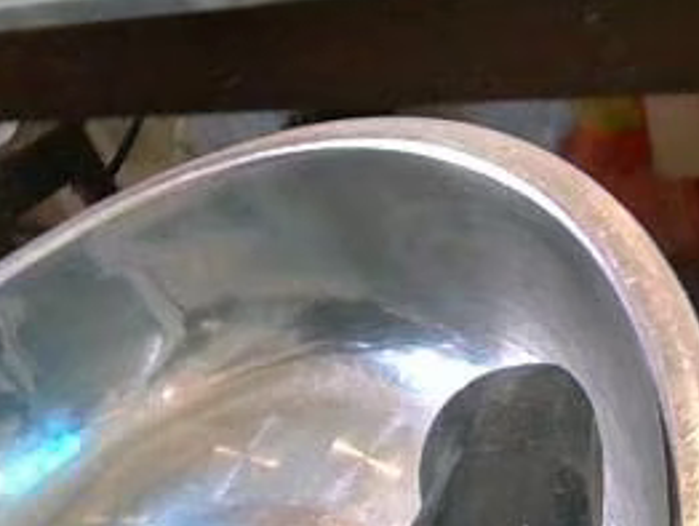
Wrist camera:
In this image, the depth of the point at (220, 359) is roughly 19 cm.
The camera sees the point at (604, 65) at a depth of 53 cm.
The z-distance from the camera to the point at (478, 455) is 8 cm.
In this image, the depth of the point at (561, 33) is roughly 52 cm.
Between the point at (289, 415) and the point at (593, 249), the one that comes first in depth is the point at (593, 249).
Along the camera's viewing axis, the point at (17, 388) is 19 cm out.
